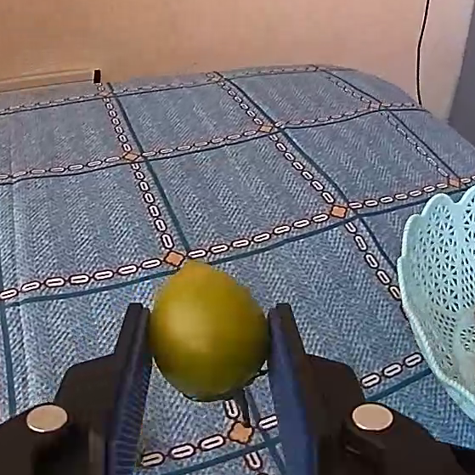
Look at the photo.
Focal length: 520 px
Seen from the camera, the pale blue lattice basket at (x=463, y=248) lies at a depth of 32.2 cm.
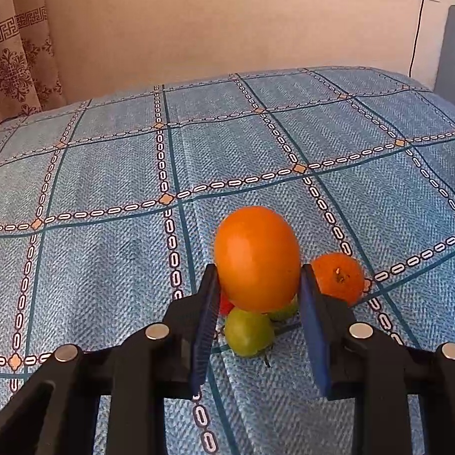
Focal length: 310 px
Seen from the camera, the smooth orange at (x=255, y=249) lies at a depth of 11.1 cm.
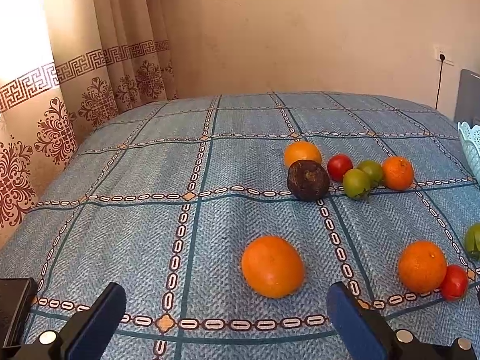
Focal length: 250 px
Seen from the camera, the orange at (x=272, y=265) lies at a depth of 14.2 cm.
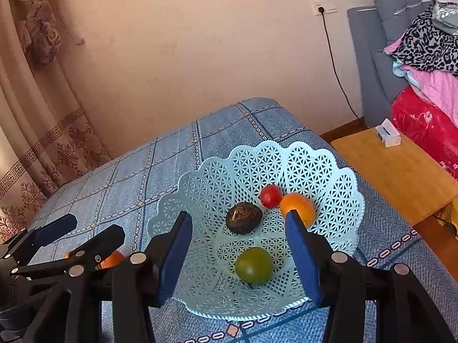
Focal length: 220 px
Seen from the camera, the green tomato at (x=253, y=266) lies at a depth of 17.5 cm.
